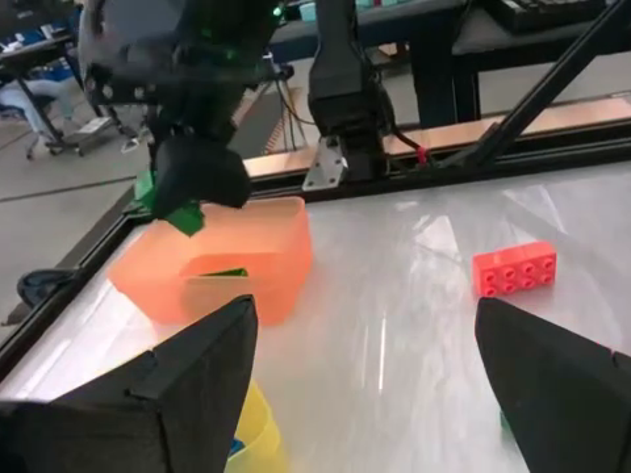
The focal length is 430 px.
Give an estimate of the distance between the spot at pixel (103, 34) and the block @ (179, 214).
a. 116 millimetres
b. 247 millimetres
a
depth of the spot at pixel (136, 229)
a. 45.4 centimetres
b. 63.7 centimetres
b
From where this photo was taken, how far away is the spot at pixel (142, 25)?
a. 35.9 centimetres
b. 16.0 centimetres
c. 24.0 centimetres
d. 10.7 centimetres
c
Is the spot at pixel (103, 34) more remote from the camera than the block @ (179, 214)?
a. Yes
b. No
b
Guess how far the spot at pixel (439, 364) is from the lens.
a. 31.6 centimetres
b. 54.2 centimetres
a
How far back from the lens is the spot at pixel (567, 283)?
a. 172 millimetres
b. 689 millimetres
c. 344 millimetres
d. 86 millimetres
c
